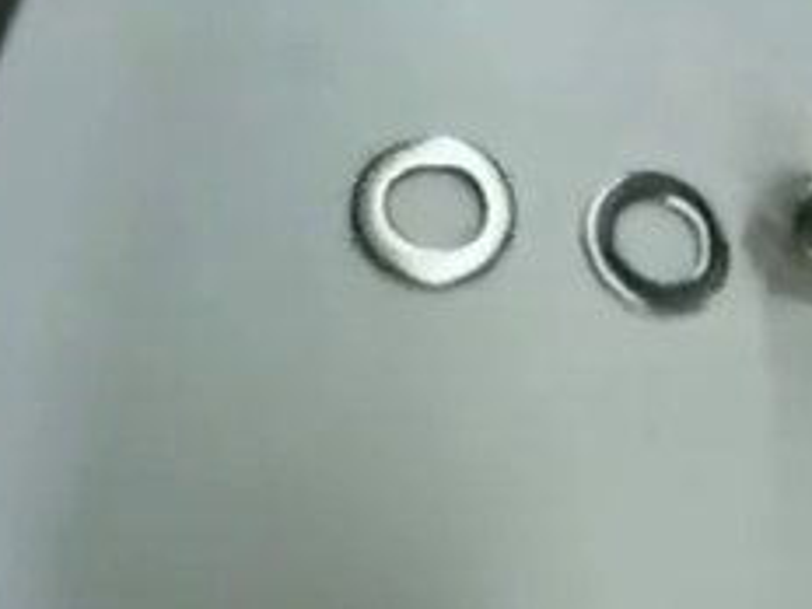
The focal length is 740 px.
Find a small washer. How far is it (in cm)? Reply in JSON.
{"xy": [432, 267], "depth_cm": 15.3}
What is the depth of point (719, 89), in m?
0.170
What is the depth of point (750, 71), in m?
0.172
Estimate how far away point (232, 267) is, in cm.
15.4
